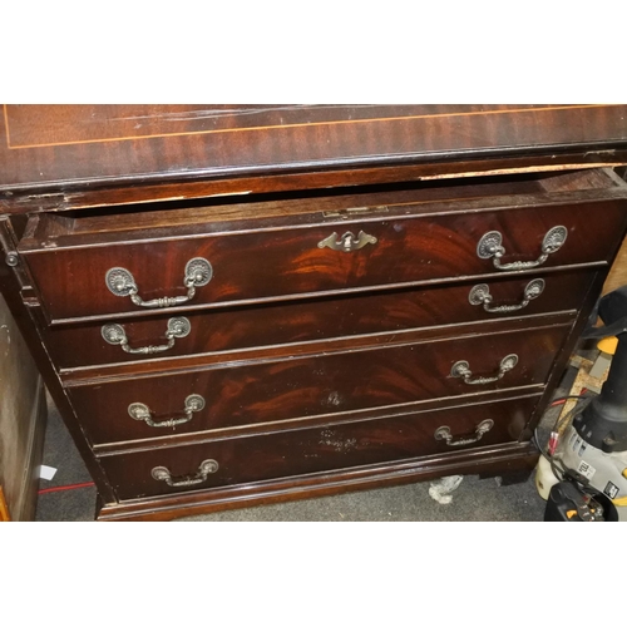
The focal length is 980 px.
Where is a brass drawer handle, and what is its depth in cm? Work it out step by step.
Position in the image: (189, 281)
Edge pixels: (109, 290), (211, 277)
Size in the image = √((211 - 109)² + (290 - 277)²) = 103 px
Actual size ≈ 12.5 cm
Depth = focal length × actual size / size in the image = 980 × 12.5 / 103 = 118.9 cm
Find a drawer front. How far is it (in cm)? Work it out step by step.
Position in the image: (320, 320)
Edge pixels: (49, 350), (591, 282)
Size in the image = √((591 - 49)² + (350 - 282)²) = 546 px
Actual size ≈ 74.0 cm
Depth = focal length × actual size / size in the image = 980 × 74.0 / 546 = 132.8 cm
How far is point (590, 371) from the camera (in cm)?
188.1
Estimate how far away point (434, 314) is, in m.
1.363
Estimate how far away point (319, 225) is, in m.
1.182
